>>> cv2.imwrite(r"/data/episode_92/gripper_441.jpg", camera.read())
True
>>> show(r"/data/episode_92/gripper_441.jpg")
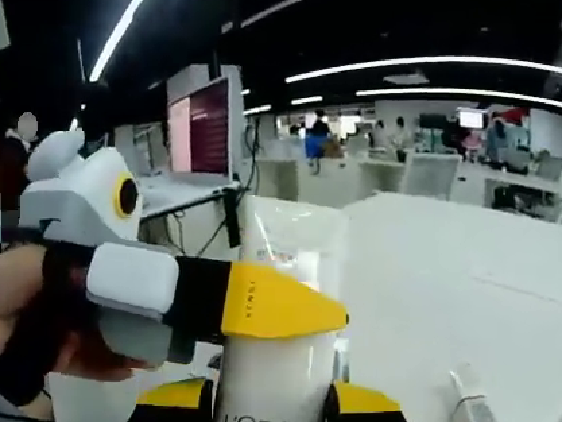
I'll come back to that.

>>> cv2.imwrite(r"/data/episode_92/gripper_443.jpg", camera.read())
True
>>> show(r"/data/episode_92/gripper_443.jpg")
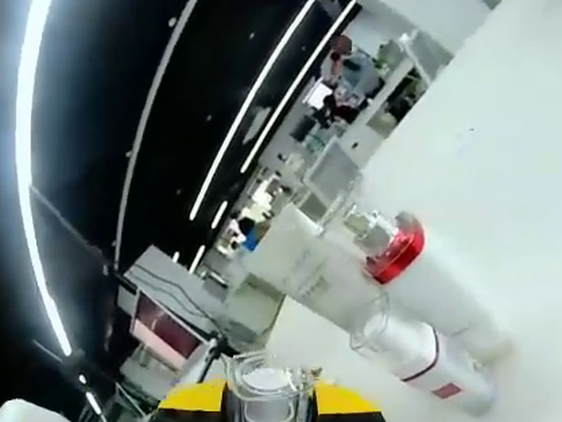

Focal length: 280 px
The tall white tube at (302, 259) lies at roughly 17 centimeters from the camera.
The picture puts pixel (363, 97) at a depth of 312 centimeters.
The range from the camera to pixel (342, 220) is 15 centimeters.
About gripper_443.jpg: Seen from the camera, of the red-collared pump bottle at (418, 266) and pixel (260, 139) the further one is pixel (260, 139).
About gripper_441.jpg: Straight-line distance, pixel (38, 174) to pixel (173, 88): 503 centimeters.
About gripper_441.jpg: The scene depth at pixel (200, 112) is 67 centimeters.
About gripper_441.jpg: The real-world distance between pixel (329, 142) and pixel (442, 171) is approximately 157 centimeters.
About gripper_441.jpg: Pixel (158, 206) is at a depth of 53 centimeters.
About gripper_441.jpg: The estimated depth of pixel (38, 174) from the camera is 12 centimeters.
